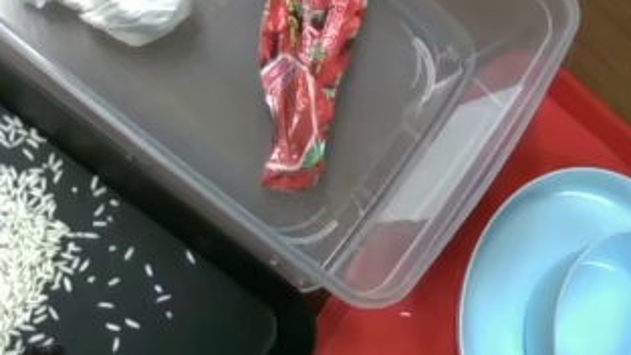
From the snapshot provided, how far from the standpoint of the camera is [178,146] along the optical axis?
34.1 centimetres

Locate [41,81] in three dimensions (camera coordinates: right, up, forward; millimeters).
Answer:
(-120, 43, 305)

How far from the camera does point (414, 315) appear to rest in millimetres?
357

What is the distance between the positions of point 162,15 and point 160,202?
0.292 feet

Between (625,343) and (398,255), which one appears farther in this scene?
(625,343)

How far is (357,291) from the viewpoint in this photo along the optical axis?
252 mm

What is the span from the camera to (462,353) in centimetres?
35.2

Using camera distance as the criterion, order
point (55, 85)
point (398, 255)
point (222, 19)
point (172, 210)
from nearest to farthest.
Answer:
point (398, 255) → point (55, 85) → point (172, 210) → point (222, 19)

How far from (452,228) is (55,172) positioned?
0.188 m

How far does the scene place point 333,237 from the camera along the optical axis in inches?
13.89

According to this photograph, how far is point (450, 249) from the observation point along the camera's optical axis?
37.0cm

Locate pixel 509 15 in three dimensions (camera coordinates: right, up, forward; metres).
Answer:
(0.102, 0.085, 0.331)

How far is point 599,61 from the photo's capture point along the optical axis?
0.426 meters

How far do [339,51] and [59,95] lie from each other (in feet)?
0.457

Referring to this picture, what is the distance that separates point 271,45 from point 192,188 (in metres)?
0.087

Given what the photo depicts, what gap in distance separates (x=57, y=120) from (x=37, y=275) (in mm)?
71

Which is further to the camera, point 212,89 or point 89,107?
point 212,89

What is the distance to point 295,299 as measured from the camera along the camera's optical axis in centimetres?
32.6

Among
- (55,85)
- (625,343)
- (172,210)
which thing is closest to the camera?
(55,85)

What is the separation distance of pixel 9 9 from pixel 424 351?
273 millimetres

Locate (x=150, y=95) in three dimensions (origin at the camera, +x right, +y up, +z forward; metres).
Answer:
(-0.082, 0.041, 0.341)

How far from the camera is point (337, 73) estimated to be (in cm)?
35.5

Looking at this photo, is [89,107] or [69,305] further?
[69,305]
